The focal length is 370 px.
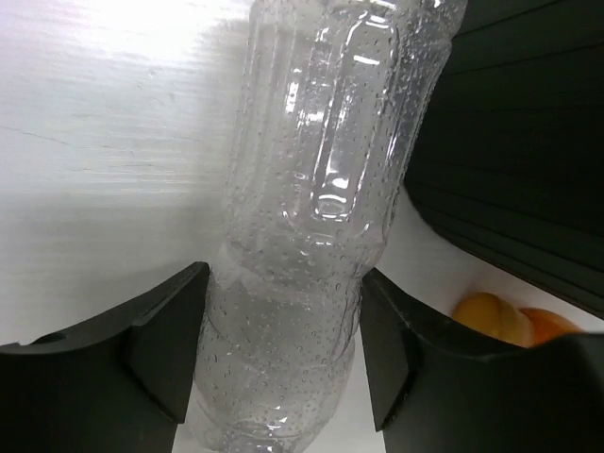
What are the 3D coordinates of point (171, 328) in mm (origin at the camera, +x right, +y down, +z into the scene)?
(-36, 28, 106)

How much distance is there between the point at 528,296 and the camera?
27.0cm

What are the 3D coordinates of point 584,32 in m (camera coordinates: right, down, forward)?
(0.081, -0.055, 0.102)

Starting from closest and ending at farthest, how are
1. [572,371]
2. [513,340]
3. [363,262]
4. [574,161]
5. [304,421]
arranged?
[572,371]
[574,161]
[363,262]
[304,421]
[513,340]

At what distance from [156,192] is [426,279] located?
0.536 feet

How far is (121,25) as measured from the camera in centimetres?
14.0

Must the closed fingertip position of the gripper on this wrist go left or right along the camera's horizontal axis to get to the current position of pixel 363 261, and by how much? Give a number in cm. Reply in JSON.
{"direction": "right", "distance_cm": 3.2}

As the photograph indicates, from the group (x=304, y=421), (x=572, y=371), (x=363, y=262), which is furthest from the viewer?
(x=304, y=421)

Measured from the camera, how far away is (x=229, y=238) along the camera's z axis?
0.477ft

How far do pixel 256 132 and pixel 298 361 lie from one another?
0.299 ft

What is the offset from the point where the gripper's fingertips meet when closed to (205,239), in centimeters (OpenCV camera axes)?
(-3.6, -1.2, 2.3)

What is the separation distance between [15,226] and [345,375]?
151 mm

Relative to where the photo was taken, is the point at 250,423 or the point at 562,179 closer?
the point at 562,179

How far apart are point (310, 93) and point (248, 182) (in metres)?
0.038

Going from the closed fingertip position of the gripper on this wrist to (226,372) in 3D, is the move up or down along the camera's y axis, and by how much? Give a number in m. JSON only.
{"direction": "down", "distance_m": 0.042}

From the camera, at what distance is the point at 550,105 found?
0.113 metres

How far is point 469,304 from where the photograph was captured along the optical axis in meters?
0.233

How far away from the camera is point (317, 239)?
0.133 metres

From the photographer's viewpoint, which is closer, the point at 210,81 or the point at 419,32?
the point at 419,32

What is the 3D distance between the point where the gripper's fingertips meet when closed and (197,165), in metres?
0.060

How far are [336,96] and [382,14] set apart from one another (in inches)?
1.12

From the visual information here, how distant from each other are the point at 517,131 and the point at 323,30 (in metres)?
0.074

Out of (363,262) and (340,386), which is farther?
(340,386)

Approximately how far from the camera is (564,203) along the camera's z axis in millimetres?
117

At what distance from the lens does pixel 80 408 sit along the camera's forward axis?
64mm

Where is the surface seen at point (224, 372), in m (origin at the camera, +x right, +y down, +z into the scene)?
(-0.029, 0.058, 0.152)

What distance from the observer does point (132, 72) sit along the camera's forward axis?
5.74 inches
